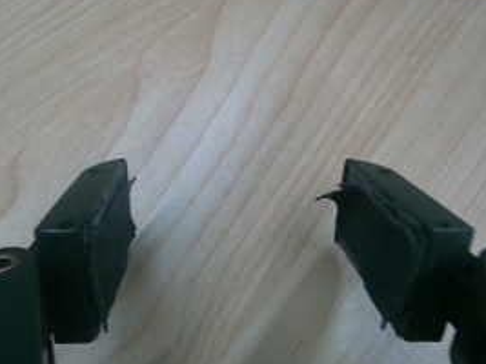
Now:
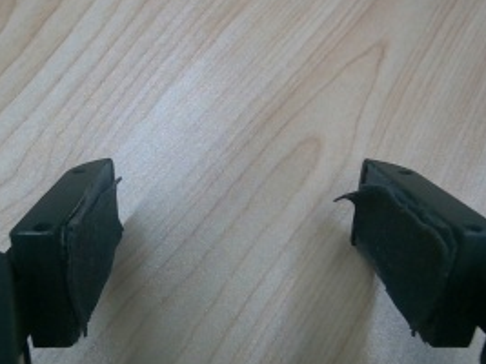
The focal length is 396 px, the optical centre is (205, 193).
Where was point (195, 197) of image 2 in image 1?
out of view
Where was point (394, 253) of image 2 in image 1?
on the gripper
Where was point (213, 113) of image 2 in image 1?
hidden
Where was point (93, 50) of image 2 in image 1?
[227, 169]
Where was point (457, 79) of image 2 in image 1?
out of view
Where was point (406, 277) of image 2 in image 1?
on the gripper
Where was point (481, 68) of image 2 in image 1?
out of view
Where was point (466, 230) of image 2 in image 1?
on the gripper
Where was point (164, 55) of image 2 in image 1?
[308, 184]
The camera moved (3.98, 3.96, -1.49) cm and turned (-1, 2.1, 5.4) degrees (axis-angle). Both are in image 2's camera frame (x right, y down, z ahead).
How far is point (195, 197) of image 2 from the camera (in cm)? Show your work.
In image 1: out of view, so can't triangulate
Depth by eye ~ 11.0 cm
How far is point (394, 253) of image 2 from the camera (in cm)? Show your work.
In image 1: it moves with the camera, so can't triangulate
Depth by eye ~ 7.2 cm
